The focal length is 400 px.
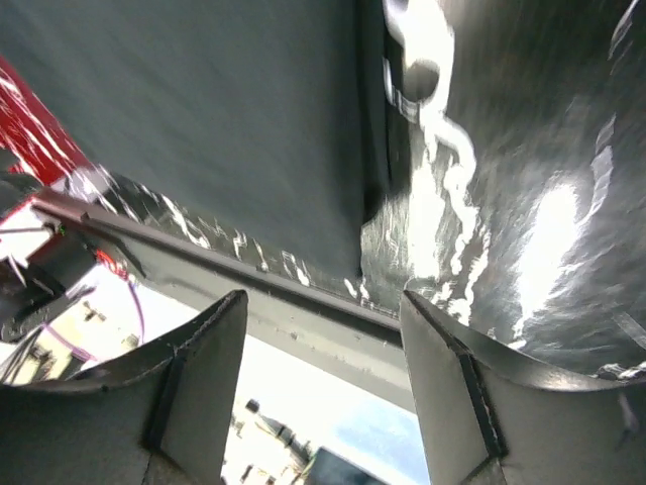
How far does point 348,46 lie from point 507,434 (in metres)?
0.114

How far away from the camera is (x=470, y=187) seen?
150 mm

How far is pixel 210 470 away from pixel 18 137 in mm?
411

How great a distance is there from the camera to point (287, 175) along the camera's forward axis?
0.168 meters

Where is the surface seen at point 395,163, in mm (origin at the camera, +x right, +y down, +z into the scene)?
(28, -34, 161)

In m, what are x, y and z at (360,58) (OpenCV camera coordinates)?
(0.011, -0.063, 0.131)

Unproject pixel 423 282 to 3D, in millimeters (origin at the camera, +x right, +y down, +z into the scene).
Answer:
(51, 19, 211)

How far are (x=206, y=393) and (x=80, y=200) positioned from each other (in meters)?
0.407

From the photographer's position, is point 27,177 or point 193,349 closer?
point 193,349

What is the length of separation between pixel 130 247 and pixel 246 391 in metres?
0.399

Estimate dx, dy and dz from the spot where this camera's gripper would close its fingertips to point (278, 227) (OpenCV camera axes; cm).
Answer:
(-2.3, -2.9, 5.4)

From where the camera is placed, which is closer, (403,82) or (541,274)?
(403,82)

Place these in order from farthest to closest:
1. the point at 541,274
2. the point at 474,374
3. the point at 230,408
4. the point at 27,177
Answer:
1. the point at 27,177
2. the point at 541,274
3. the point at 230,408
4. the point at 474,374

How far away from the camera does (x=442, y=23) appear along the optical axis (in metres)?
0.113

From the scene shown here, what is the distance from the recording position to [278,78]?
0.450ft

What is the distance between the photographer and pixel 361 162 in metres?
0.152

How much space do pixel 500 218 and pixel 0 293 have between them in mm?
496

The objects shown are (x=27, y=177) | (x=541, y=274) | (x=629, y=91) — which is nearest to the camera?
(x=629, y=91)

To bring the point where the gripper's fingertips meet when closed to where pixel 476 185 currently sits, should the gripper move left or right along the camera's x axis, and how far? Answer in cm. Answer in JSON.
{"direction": "right", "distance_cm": 5.8}

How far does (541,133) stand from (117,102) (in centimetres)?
20.7

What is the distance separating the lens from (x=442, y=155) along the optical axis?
0.146 m

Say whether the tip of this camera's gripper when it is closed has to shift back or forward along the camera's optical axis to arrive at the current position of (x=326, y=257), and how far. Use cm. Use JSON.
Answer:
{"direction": "forward", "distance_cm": 4.4}

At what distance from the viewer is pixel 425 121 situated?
0.139 metres

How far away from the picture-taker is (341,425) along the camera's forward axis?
547mm

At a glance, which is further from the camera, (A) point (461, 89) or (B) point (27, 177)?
(B) point (27, 177)

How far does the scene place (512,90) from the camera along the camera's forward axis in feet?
0.383

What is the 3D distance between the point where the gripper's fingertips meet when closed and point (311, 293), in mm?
146
